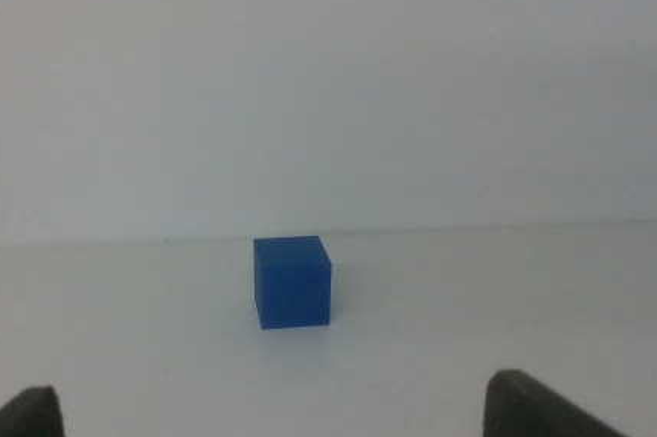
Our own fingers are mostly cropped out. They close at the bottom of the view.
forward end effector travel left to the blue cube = 34.5 cm.
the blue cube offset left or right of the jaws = Right: 2.1 cm.
